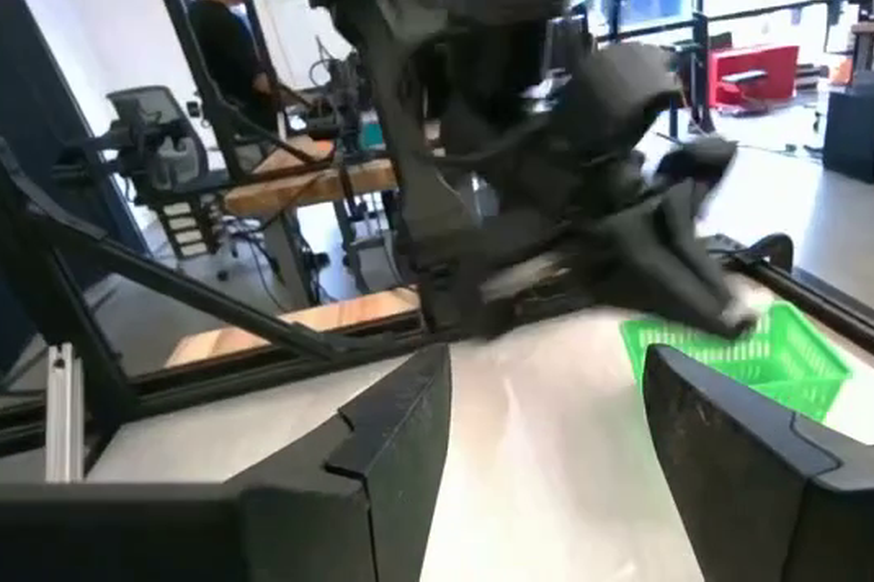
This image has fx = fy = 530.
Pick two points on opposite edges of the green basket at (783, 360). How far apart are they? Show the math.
Physical size ≈ 17.6 cm
Edges: (623, 324), (850, 372)
Size in pixels = √((850 - 623)² + (372 - 324)²) = 232 px
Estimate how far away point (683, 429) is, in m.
0.089
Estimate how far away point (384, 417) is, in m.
0.073
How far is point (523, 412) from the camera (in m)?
0.480
